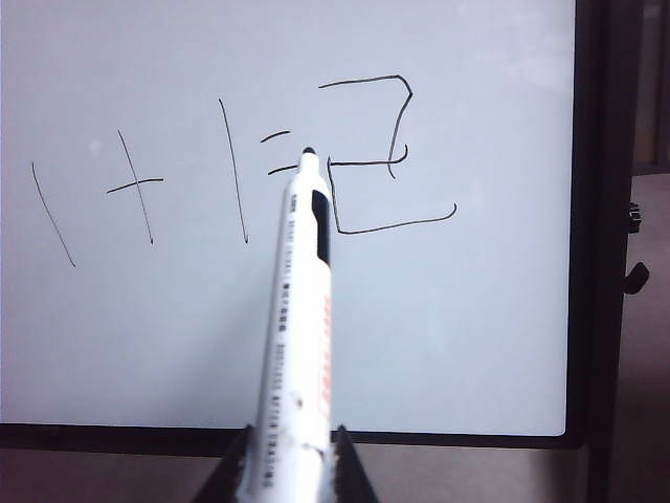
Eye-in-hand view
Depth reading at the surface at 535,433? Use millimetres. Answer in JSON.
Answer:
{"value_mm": 478}
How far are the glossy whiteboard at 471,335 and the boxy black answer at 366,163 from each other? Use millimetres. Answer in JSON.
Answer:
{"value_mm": 188}
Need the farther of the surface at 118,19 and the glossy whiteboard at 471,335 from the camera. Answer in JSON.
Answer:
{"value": "glossy whiteboard at 471,335"}
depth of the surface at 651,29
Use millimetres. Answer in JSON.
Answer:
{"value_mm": 341}
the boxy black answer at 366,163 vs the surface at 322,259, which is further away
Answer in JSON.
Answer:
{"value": "boxy black answer at 366,163"}
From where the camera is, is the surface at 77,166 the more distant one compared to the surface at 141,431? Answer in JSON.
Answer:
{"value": false}
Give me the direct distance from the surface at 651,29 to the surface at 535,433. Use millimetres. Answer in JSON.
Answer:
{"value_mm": 369}
